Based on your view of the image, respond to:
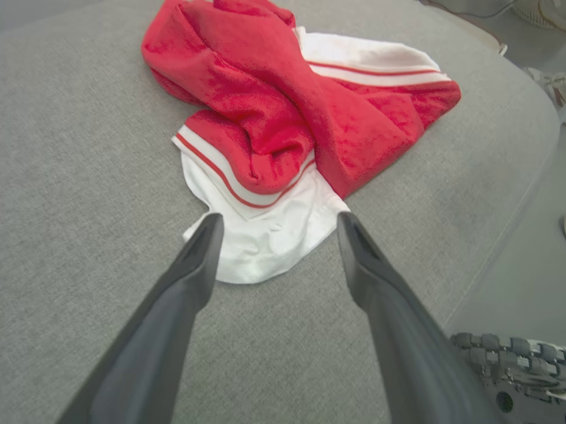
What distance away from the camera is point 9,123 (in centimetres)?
19.9

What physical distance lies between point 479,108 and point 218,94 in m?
0.31

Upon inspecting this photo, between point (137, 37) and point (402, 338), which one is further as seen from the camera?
point (137, 37)

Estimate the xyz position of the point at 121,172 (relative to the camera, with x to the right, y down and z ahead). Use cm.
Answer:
(-11.6, -2.8, 19.8)

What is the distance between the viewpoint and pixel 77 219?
0.18 metres

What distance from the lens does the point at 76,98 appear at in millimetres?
222

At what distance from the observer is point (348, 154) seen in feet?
0.70

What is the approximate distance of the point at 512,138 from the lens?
328 mm

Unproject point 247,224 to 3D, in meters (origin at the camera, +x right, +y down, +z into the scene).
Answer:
(-0.024, 0.008, 0.188)

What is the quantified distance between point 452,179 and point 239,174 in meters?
0.21

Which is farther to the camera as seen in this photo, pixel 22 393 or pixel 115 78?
pixel 115 78

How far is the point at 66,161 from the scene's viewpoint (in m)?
0.19

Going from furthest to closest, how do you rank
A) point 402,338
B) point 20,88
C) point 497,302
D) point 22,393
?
point 497,302, point 20,88, point 22,393, point 402,338

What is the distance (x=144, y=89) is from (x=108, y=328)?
193 mm

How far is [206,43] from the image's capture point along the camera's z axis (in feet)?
0.68

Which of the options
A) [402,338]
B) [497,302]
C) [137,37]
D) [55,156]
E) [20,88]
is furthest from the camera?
[497,302]

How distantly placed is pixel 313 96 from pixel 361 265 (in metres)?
0.14

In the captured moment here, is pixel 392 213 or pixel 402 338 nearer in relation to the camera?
pixel 402 338

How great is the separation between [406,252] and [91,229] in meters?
0.23

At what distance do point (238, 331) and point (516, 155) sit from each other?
34.3 cm

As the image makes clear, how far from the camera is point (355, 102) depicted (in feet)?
0.79

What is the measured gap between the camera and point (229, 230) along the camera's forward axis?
183mm

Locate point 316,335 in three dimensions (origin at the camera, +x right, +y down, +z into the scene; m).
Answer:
(0.021, 0.079, 0.187)
